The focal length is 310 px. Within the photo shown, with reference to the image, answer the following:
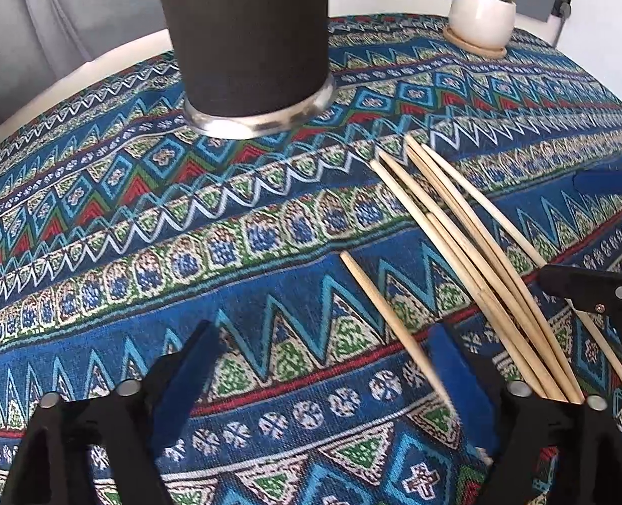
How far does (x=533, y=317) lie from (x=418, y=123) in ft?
0.46

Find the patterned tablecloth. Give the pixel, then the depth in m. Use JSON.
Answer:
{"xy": [122, 269], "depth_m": 0.138}

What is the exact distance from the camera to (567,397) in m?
0.09

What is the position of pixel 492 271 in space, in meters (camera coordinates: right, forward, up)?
(0.084, 0.126, -0.009)

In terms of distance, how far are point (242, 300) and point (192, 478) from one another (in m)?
0.08

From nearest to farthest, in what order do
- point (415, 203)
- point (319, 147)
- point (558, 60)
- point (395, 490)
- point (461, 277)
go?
1. point (395, 490)
2. point (461, 277)
3. point (415, 203)
4. point (319, 147)
5. point (558, 60)

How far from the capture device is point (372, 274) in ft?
0.44

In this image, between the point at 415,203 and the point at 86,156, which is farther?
the point at 86,156

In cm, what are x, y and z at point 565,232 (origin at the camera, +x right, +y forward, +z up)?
(15.3, 14.0, 1.1)

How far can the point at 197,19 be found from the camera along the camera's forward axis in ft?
0.40

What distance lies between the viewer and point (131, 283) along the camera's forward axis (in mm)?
135

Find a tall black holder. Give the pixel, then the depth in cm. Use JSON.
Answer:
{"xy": [248, 18], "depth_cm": 12.3}

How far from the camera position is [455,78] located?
0.697 feet

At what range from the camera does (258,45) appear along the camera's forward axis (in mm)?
139

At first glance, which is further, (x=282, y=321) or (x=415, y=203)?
(x=415, y=203)

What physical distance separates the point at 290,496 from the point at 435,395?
69mm

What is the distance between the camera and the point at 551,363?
4.04 inches

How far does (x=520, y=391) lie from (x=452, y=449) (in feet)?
0.16

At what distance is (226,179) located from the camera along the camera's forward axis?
163 mm
